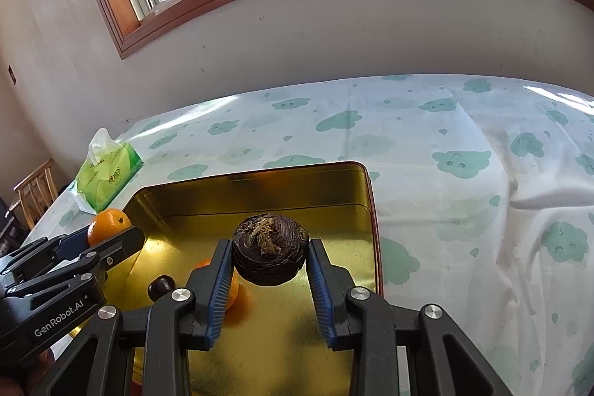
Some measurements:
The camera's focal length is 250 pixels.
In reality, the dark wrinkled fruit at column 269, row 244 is 3.3 cm wide.
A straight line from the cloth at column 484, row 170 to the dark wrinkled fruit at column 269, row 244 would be 21.7 cm long.
